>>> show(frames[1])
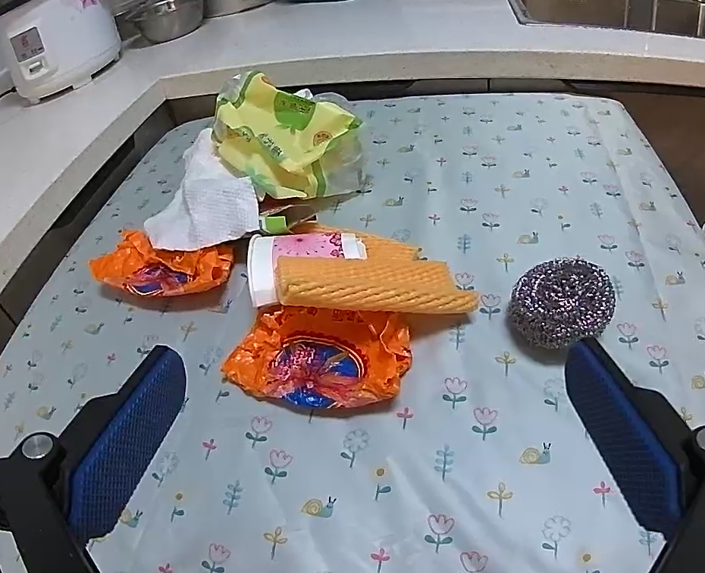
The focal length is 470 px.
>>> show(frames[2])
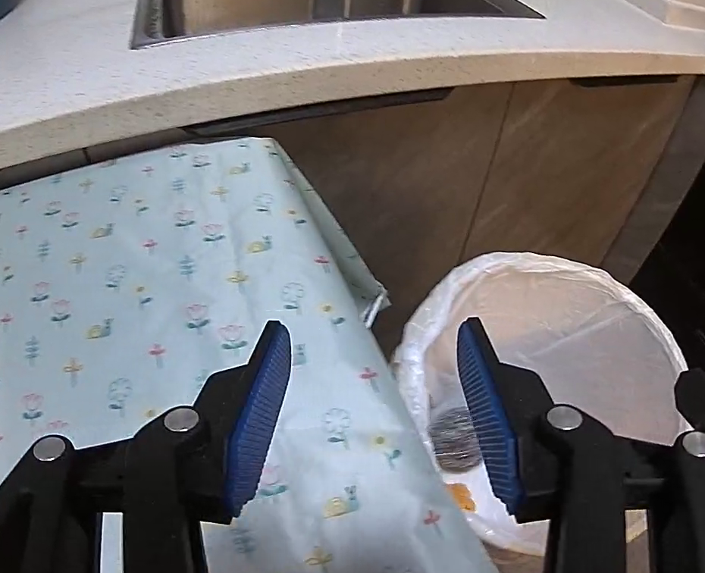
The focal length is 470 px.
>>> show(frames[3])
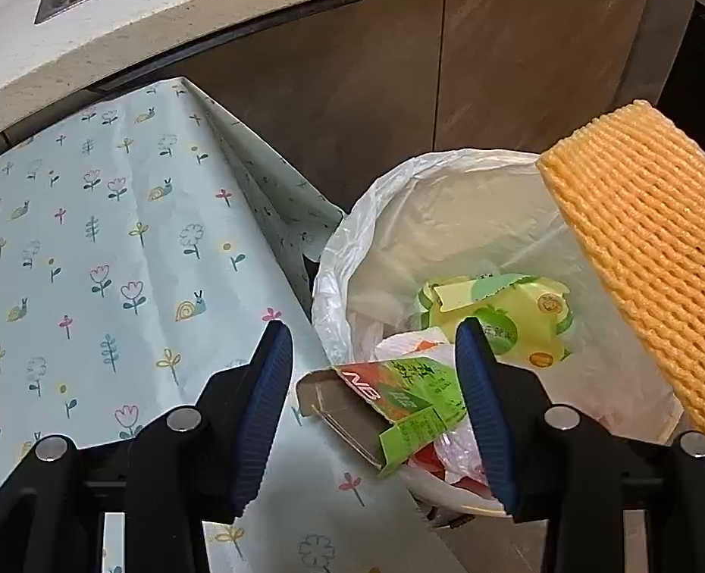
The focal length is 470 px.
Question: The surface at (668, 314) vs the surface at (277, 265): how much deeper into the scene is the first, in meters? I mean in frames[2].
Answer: 0.608 m

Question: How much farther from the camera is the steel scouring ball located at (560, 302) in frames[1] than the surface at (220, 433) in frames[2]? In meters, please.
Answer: 0.205 m

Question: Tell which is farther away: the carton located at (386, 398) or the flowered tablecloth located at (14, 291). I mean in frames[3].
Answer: the flowered tablecloth

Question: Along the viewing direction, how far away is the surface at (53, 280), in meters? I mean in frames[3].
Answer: 0.272 m

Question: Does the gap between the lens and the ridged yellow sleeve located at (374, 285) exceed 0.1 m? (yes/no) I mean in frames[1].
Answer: yes

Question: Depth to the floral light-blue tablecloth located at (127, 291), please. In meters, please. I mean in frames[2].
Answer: 0.313 m

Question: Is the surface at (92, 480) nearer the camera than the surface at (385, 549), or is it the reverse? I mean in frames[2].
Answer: the surface at (92, 480)

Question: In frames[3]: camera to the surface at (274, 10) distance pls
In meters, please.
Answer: 0.374 m

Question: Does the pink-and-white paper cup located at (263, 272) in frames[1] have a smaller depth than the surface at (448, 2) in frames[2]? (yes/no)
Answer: yes

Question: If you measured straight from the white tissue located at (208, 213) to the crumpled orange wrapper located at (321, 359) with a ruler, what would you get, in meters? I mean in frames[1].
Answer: 0.175 m

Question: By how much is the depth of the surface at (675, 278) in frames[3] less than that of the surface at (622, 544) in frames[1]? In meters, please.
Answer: 0.077 m

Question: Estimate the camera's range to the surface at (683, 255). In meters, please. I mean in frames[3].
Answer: 0.132 m

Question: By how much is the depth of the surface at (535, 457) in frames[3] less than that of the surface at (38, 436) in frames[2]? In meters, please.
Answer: 0.163 m

